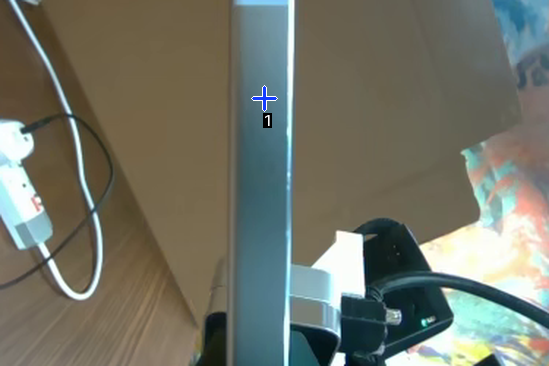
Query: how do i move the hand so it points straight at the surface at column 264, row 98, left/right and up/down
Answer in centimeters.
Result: Move 0.1 cm to the right and 5.5 cm up to align with the surface at column 264, row 98.
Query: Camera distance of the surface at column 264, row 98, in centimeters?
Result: Around 6.4 cm.
